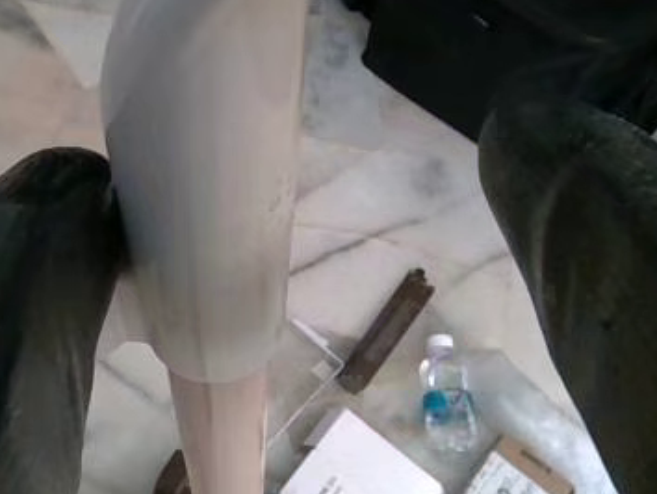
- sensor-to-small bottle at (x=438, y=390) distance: 805 mm
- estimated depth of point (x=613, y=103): 969 mm
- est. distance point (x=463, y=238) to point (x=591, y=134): 889 mm
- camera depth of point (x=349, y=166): 1000 mm
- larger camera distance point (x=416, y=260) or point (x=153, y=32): point (x=416, y=260)
